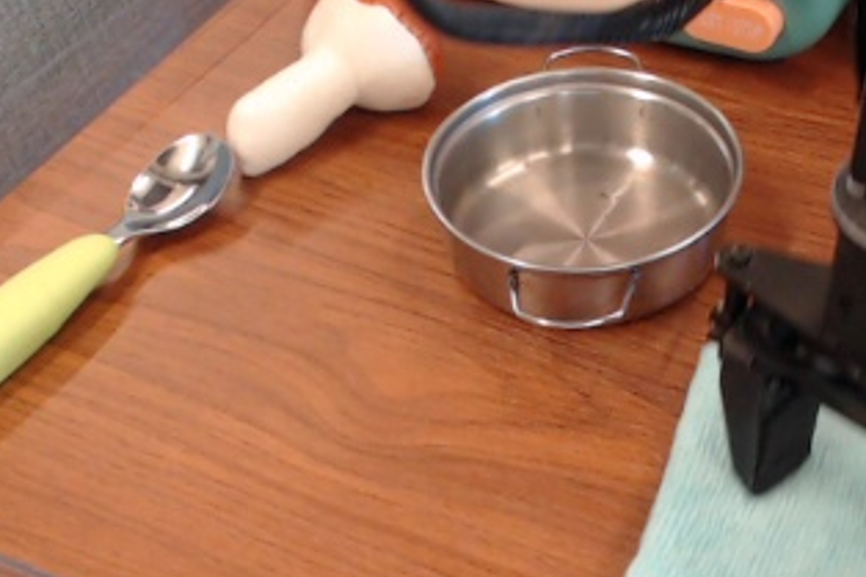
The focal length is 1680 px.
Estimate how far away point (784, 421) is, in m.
0.464
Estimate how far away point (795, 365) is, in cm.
42.3
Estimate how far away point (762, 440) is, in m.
0.459
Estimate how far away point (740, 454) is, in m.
0.452
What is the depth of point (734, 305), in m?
0.425
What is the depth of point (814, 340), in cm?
40.3
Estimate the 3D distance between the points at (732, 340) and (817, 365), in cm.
2.2
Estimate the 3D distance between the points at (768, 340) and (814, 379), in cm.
1.6
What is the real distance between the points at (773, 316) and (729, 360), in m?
0.016
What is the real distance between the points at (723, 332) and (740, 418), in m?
0.027
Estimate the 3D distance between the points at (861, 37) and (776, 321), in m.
0.099
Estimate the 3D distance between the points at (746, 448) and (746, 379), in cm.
3.3
